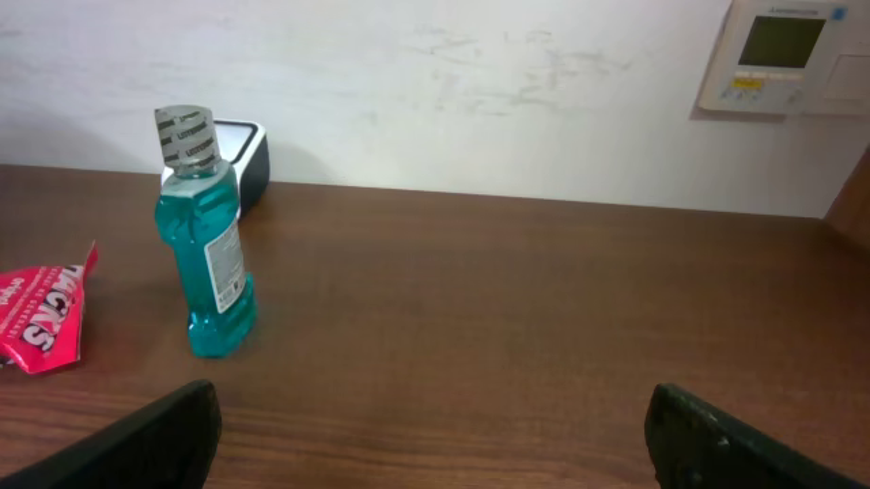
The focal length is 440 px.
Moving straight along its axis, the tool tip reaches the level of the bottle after 7.2 inches.
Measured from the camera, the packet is 13.2 inches away.
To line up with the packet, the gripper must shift left.
